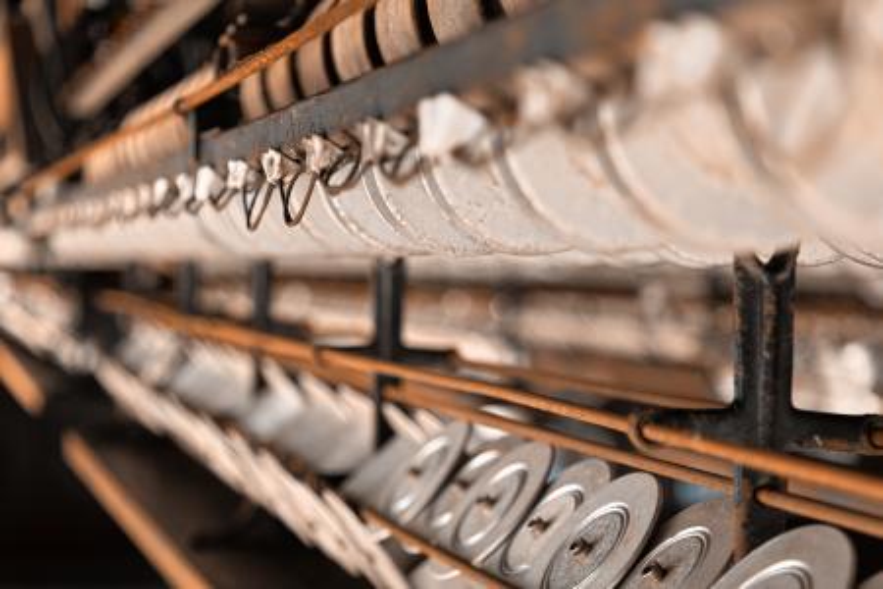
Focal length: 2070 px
Input: What is the maximum extent of the circular metal end cap @ column 499, row 501? Report lengths in m. Digits only.
Output: 0.11
Input: Report the depth value at the metal support beam @ column 387, row 330. Report lengths in m. Digits only.
Output: 1.99
Input: How far does the camera sit from the circular metal end cap @ column 499, row 501? Report lengths in m. Digits only.
Output: 1.61
